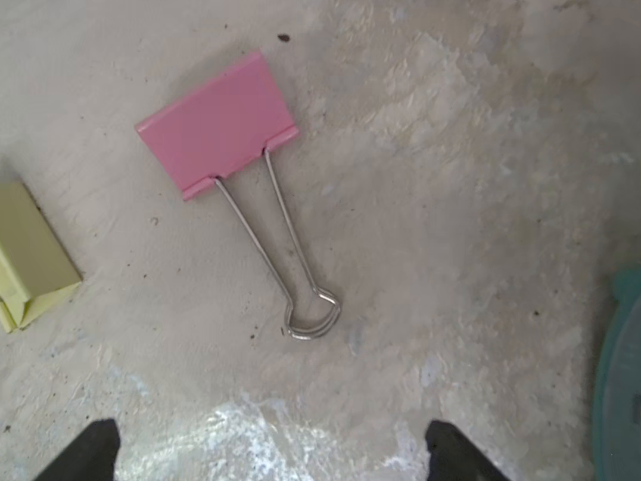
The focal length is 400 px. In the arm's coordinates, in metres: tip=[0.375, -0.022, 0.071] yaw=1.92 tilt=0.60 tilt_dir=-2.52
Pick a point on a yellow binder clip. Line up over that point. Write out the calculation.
Yellow binder clip: pixel (21, 264)
Where the gripper would land: (300, 383)
Error right in the picture ~ -0.105 m
Error up in the picture ~ 0.040 m
Picture right, in the arm's axes = (cos(yaw), sin(yaw)) = (cos(1.92), sin(1.92)) = (-0.342, 0.940)
Picture up, in the arm's axes = (-sin(yaw), cos(yaw)) = (-0.940, -0.342)
Move = error right * picture right + error up * picture up = -0.105 * (-0.342, 0.940) + 0.040 * (-0.940, -0.342) = (-0.002, -0.112) m
New position = tip + move = (0.375, -0.022) + (-0.002, -0.112) = (0.373, -0.134) m
Length of the move = sqrt((-0.002)**2 + (-0.112)**2) = 0.112 m
Already lined up (within 0.02 m)? 0.112 >= 0.02, so no
